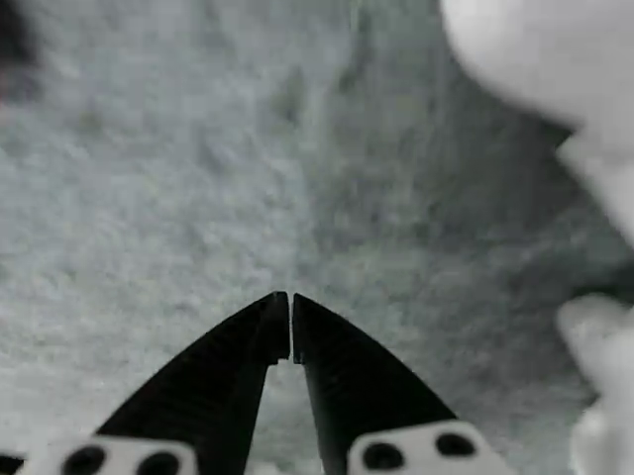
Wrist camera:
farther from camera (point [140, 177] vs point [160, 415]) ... Point [140, 177].
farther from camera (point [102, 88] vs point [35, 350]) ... Point [35, 350].
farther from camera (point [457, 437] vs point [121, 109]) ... Point [121, 109].
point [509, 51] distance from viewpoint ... 8.3 centimeters.
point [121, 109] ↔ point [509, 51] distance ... 8.1 centimeters.
